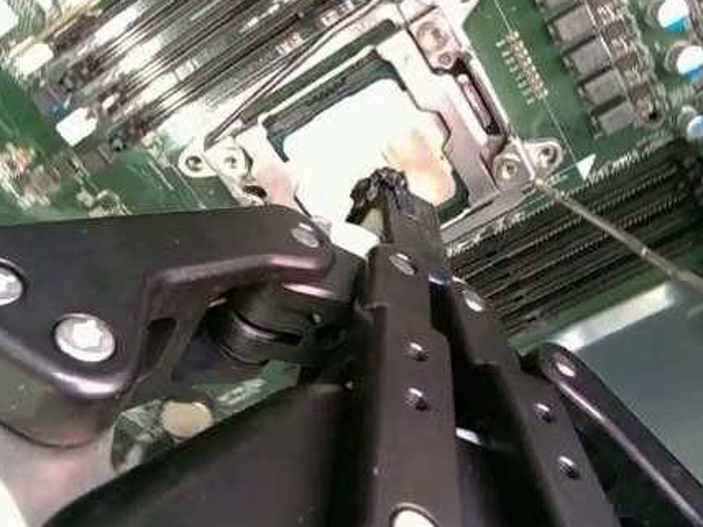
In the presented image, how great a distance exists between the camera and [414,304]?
4.33 inches

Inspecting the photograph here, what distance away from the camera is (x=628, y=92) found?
0.19 meters

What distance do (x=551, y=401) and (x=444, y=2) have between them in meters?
0.12

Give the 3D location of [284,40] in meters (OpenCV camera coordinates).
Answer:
(-0.019, -0.063, 0.184)

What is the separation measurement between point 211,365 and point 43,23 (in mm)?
130

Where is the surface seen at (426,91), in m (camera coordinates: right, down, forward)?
(0.021, -0.049, 0.185)

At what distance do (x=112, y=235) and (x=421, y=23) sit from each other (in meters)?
0.12

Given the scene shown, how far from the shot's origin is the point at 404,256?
128 millimetres

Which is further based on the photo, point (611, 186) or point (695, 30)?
point (611, 186)

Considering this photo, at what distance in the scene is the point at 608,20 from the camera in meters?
0.18

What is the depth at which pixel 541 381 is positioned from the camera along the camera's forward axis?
0.351 feet

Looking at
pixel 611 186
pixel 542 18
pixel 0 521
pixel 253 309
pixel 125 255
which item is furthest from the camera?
pixel 611 186

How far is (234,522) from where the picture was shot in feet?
0.21

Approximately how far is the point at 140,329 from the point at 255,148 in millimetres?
125

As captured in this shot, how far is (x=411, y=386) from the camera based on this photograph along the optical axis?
0.286ft

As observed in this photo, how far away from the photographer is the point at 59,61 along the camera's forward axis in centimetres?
17.8

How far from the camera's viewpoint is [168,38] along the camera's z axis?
18.3 centimetres

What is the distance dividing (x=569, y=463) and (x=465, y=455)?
0.01 m

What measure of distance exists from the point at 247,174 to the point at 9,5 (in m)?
0.08

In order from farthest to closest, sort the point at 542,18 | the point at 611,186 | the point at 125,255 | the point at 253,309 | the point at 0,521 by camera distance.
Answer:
the point at 611,186 → the point at 542,18 → the point at 253,309 → the point at 125,255 → the point at 0,521

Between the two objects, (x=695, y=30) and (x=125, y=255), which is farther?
(x=695, y=30)

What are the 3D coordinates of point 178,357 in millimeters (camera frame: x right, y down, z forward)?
(-28, 15, 104)

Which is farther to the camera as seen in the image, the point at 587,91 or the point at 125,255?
the point at 587,91
